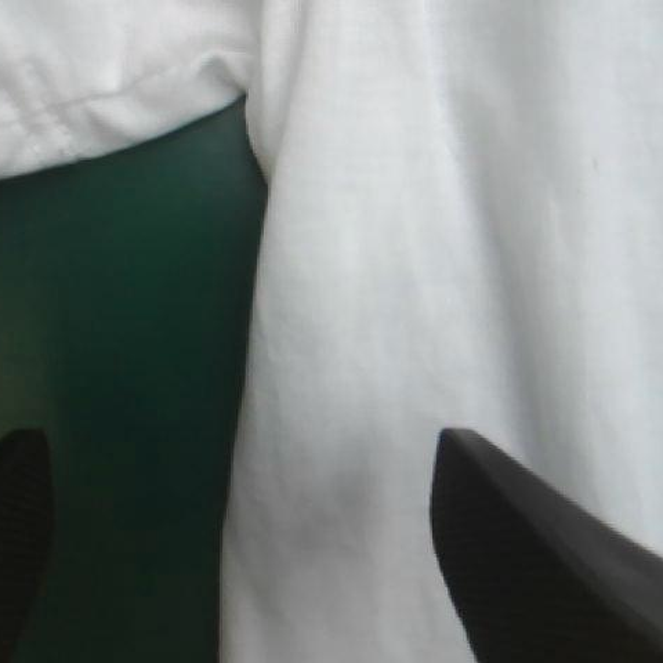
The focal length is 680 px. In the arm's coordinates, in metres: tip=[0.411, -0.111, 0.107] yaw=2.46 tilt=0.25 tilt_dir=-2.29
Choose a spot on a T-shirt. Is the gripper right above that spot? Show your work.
T-shirt: at (474, 159)
Where the gripper would land: (246, 442)
Error right in the picture: about 0.047 m
Error up in the picture: about 0.056 m
Picture right, in the arm's axes = (cos(yaw), sin(yaw)) = (cos(2.46), sin(2.46)) = (-0.777, 0.630)
Picture up, in the arm's axes = (-sin(yaw), cos(yaw)) = (-0.630, -0.777)
Move = error right * picture right + error up * picture up = 0.047 * (-0.777, 0.630) + 0.056 * (-0.630, -0.777) = (-0.072, -0.014) m
Goal = tip + move = (0.411, -0.111) + (-0.072, -0.014) = (0.339, -0.125) m
Distance to move = sqrt((-0.072)^2 + (-0.014)^2) = 0.073 m
Lined up (within 0.02 m)? 0.073 >= 0.02, so no
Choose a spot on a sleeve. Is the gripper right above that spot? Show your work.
Sleeve: at (47, 83)
Where the gripper would land: (246, 442)
Error right in the picture: about -0.036 m
Error up in the picture: about 0.073 m
Picture right, in the arm's axes = (cos(yaw), sin(yaw)) = (cos(2.46), sin(2.46)) = (-0.777, 0.630)
Picture up, in the arm's axes = (-sin(yaw), cos(yaw)) = (-0.630, -0.777)
Move = error right * picture right + error up * picture up = -0.036 * (-0.777, 0.630) + 0.073 * (-0.630, -0.777) = (-0.018, -0.079) m
Goal = tip + move = (0.411, -0.111) + (-0.018, -0.079) = (0.393, -0.190) m
Distance to move = sqrt((-0.018)^2 + (-0.079)^2) = 0.081 m
Lined up (within 0.02 m)? 0.081 >= 0.02, so no
